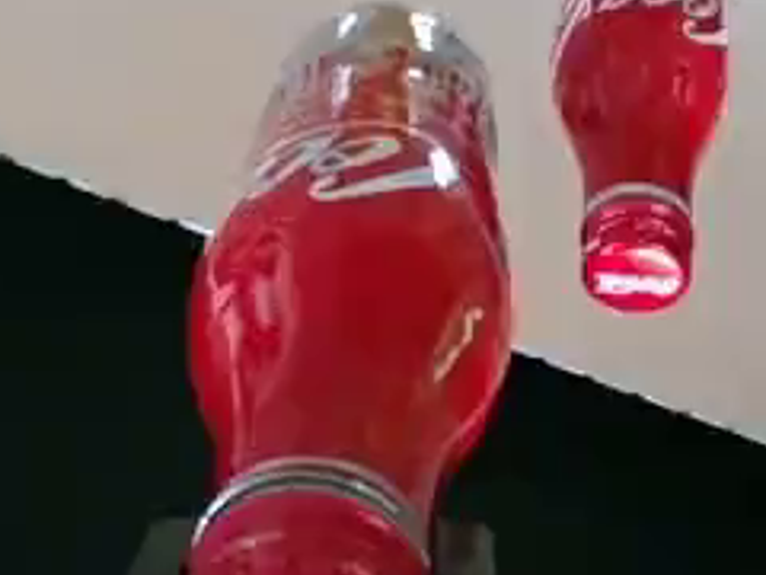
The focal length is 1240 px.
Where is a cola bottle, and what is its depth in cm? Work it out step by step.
Position in the image: (352, 292)
Edge pixels: (196, 384), (493, 395)
Apparent size = sqrt((493 - 196)**2 + (395 - 384)**2) = 297 px
Real size ~ 4.1 cm
Distance = focal length * real size / apparent size = 1240 * 4.1 / 297 = 17.1 cm
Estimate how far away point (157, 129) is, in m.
0.795
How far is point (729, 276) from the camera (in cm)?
80.9
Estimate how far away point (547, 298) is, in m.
0.855
